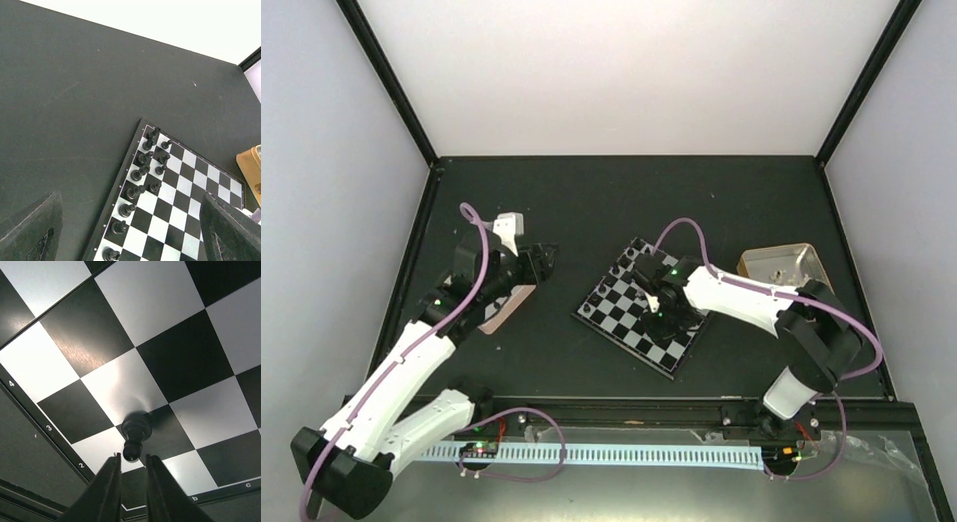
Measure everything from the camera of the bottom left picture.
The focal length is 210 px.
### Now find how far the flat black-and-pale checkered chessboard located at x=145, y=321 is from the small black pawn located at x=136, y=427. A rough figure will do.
about 5 cm

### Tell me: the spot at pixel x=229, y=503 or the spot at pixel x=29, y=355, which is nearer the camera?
the spot at pixel x=29, y=355

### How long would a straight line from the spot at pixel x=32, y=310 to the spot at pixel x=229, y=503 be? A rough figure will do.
about 17 cm

